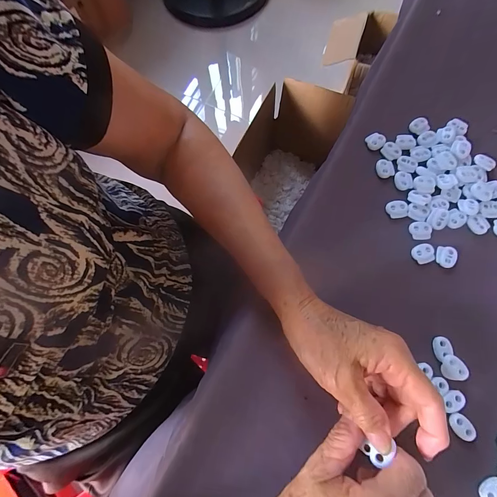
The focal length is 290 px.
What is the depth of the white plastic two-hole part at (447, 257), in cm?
29.5
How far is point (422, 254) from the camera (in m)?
0.30
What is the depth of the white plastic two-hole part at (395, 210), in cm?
31.4
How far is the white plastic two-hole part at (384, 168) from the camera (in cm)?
32.9
